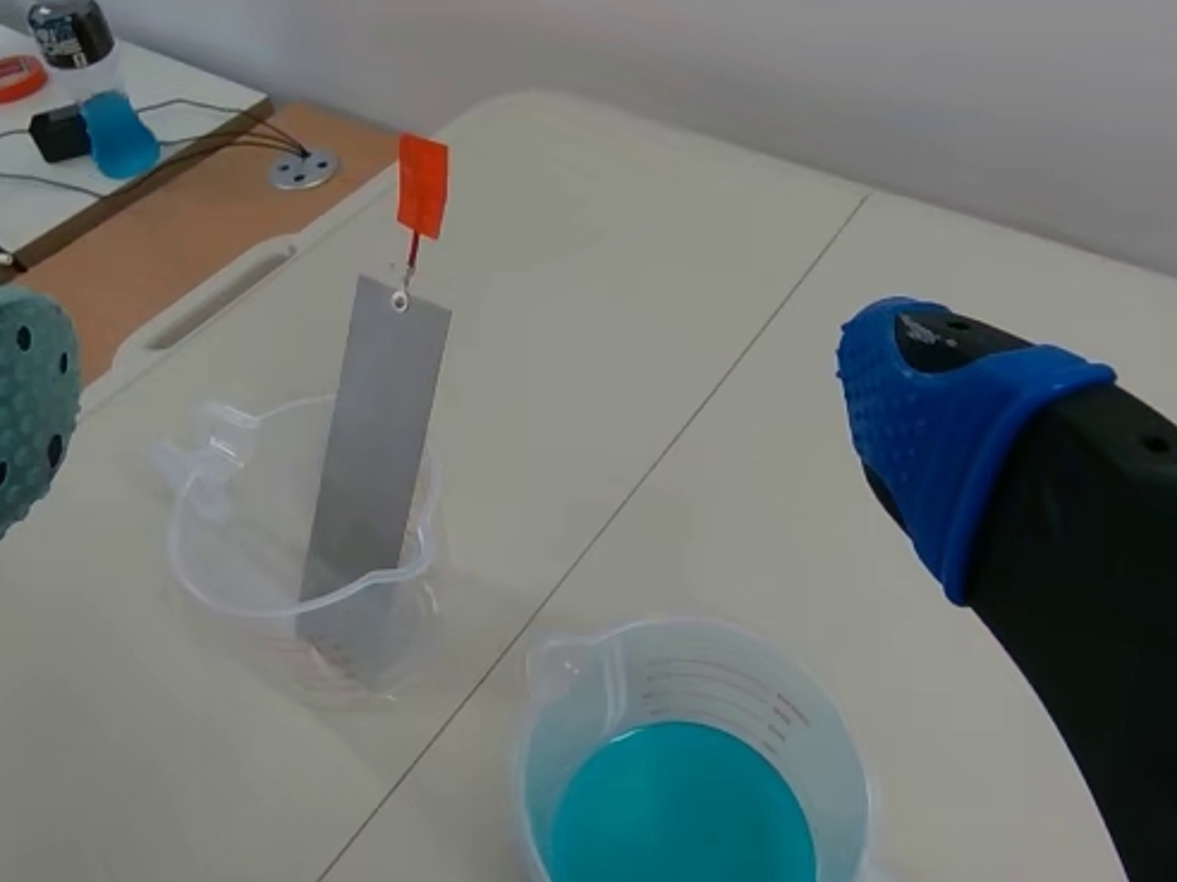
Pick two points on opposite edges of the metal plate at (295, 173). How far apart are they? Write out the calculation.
Real span ≈ 8.1 cm
Edge pixels: (268, 176), (341, 163)
Apparent span = √((341 − 268)² + (176 − 163)²) = 74 px
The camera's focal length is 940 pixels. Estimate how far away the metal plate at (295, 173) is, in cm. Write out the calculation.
Distance from the camera = focal length × real span ÷ apparent span = 940 × 8.1 ÷ 74 = 102.9 cm
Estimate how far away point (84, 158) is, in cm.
105.7
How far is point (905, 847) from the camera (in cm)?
31.1
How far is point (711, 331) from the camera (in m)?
0.50
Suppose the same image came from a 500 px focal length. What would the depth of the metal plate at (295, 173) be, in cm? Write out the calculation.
Distance from the camera = focal length × real span ÷ apparent span = 500 × 8.1 ÷ 74 = 54.7 cm
